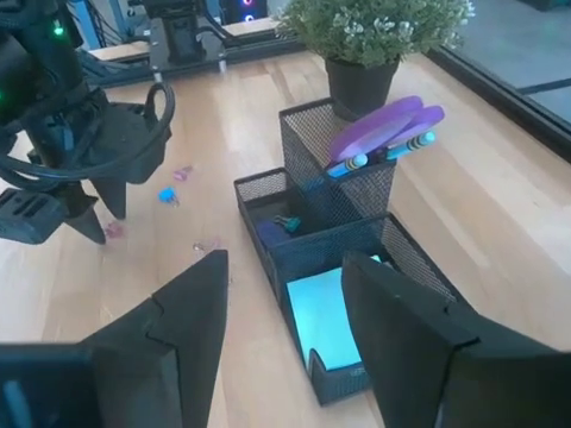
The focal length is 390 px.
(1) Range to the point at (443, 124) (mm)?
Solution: 479
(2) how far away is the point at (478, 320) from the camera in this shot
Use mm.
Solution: 72
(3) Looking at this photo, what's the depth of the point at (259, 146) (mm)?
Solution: 470
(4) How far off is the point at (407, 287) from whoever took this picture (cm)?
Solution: 8.5
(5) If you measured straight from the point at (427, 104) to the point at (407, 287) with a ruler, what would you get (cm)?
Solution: 48.4
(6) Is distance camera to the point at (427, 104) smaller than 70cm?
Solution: Yep
